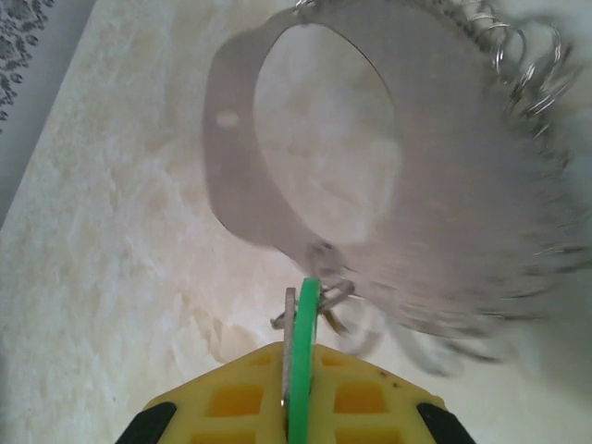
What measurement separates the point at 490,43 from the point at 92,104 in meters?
0.431

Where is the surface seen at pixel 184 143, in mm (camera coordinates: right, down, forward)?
(-87, -64, 283)

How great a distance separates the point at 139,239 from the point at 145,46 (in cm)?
21.2

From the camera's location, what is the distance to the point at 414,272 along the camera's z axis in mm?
150

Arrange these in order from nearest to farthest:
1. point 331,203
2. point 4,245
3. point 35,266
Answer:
1. point 331,203
2. point 35,266
3. point 4,245

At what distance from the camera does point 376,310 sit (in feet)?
0.522

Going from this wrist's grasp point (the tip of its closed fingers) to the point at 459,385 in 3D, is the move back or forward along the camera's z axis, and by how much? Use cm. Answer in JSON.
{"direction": "forward", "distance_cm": 4.0}

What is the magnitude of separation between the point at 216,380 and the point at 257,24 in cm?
25.7

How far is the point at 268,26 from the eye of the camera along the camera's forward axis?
0.251 metres

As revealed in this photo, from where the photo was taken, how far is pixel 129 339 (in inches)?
10.59

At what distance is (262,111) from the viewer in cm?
23.5

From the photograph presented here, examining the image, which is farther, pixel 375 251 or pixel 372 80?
pixel 372 80

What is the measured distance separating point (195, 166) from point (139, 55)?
0.194 metres

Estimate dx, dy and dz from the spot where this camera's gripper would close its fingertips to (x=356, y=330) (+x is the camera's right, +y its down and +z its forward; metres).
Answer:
(0.026, 0.011, 0.069)

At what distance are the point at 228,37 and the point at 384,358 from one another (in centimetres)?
25.5

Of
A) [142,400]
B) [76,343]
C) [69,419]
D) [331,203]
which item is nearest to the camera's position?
[331,203]

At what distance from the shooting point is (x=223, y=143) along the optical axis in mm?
253

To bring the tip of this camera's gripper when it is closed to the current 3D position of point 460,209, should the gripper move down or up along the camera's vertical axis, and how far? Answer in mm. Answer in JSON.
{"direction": "up", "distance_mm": 42}

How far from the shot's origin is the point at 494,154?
0.143 m

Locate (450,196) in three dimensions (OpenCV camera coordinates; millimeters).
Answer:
(63, -12, 150)

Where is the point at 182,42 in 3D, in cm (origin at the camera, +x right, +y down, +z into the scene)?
(-10.2, -16.5, 32.4)

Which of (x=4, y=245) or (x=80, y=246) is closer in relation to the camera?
(x=80, y=246)

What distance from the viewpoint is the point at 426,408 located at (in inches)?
2.43

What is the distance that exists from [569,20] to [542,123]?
0.041 metres

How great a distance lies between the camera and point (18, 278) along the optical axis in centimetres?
45.1

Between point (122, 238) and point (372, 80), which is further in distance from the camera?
point (122, 238)

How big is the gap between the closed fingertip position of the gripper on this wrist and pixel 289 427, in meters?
0.036
